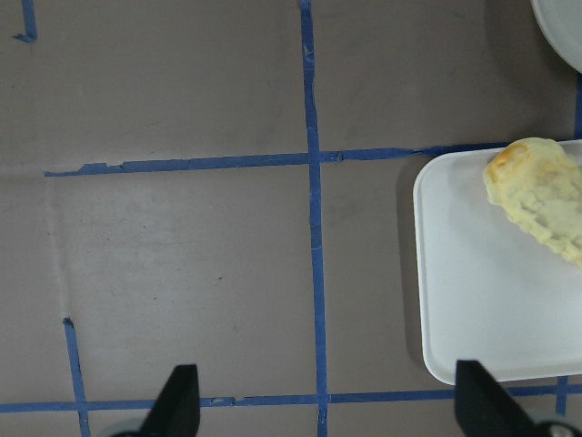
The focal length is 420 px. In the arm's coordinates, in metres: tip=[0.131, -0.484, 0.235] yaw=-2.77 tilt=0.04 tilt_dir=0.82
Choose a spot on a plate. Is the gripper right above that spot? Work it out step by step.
Plate: pixel (502, 298)
Going straight down, the gripper lands at: (314, 252)
Offset right in the picture ≈ 0.178 m
Offset up in the picture ≈ -0.046 m
Picture right, in the arm's axes = (cos(yaw), sin(yaw)) = (cos(-2.77), sin(-2.77)) = (-0.932, -0.363)
Picture up, in the arm's axes = (-sin(yaw), cos(yaw)) = (0.363, -0.932)
Move = offset right × picture right + offset up × picture up = 0.178 × (-0.932, -0.363) + (-0.046) × (0.363, -0.932) = (-0.183, -0.022) m
Target = tip + move = (0.131, -0.484) + (-0.183, -0.022) = (-0.052, -0.506) m
Length of the move = √((-0.183)² + (-0.022)²) = 0.184 m
Lined up (within 0.02 m)? 0.184 ≥ 0.02, so no
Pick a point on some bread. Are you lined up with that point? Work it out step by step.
Bread: pixel (532, 179)
Going straight down, the gripper lands at: (314, 252)
Offset right in the picture ≈ 0.174 m
Offset up in the picture ≈ 0.067 m
Picture right, in the arm's axes = (cos(yaw), sin(yaw)) = (cos(-2.77), sin(-2.77)) = (-0.932, -0.363)
Picture up, in the arm's axes = (-sin(yaw), cos(yaw)) = (0.363, -0.932)
Move = offset right × picture right + offset up × picture up = 0.174 × (-0.932, -0.363) + 0.067 × (0.363, -0.932) = (-0.138, -0.126) m
Target = tip + move = (0.131, -0.484) + (-0.138, -0.126) = (-0.007, -0.610) m
Length of the move = √((-0.138)² + (-0.126)²) = 0.187 m
Lined up (within 0.02 m)? 0.187 ≥ 0.02, so no
